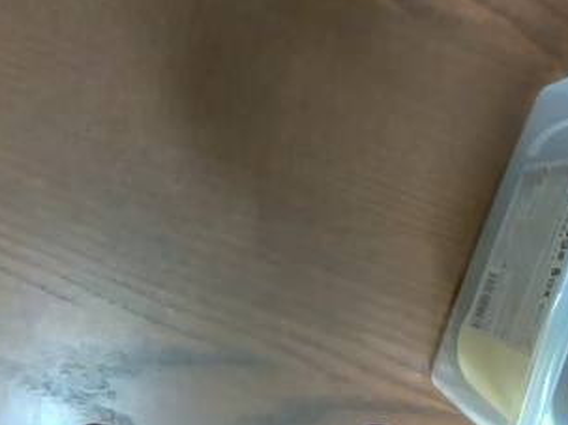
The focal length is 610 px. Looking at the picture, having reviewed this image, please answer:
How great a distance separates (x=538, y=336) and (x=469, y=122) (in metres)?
0.130

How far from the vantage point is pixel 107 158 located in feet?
0.912

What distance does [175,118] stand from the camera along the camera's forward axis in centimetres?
28.4

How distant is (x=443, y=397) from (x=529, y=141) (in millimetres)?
134

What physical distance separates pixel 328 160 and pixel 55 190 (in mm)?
130

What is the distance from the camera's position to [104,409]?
28.0 cm

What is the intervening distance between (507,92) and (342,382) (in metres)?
0.165

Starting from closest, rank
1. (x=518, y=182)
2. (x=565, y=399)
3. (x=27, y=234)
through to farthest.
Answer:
1. (x=565, y=399)
2. (x=27, y=234)
3. (x=518, y=182)

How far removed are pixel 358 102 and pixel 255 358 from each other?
13.4cm

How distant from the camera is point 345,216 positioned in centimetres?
30.2

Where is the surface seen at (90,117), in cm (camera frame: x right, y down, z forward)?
(-8.9, -4.4, 27.6)

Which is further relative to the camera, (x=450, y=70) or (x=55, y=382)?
(x=450, y=70)

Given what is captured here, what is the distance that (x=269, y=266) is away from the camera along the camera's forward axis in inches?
11.60

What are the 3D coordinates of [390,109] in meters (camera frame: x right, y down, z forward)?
(0.051, -0.049, 0.305)

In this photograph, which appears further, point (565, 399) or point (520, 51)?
point (520, 51)

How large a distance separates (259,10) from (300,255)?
117 millimetres

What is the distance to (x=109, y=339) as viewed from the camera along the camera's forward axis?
0.918 ft

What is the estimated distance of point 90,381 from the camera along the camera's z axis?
279mm

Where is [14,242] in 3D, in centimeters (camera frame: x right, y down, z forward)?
(-12.4, 1.4, 27.0)

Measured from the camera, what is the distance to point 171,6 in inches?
11.11

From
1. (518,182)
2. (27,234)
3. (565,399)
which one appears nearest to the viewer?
(565,399)

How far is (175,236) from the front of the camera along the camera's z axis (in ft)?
0.935

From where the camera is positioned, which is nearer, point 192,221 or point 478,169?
point 192,221
